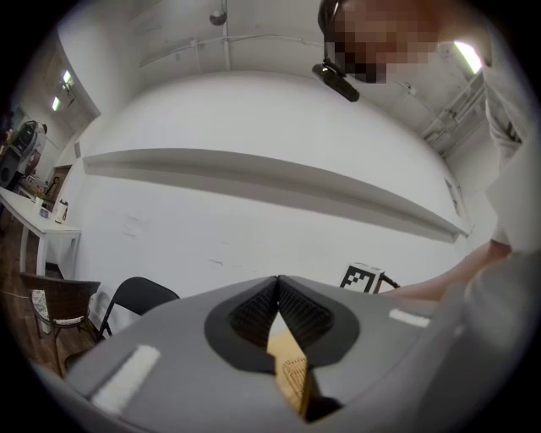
Depth of the point at x=176, y=144 from the viewer?
~55.0 centimetres.
Is the point at x=221, y=142 or is the point at x=293, y=97 the farther one from the camera?
The point at x=293, y=97.
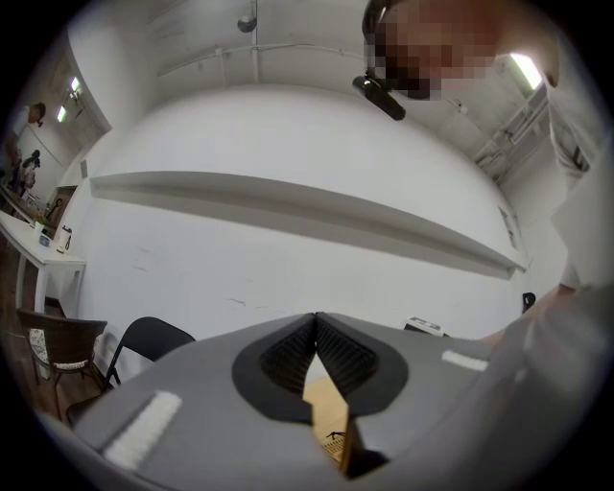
Depth of the point at x=381, y=255 from the viewer?
~67.7 centimetres.
Is the point at x=390, y=171 or is the point at x=302, y=289 the farther one from the camera?
The point at x=390, y=171.
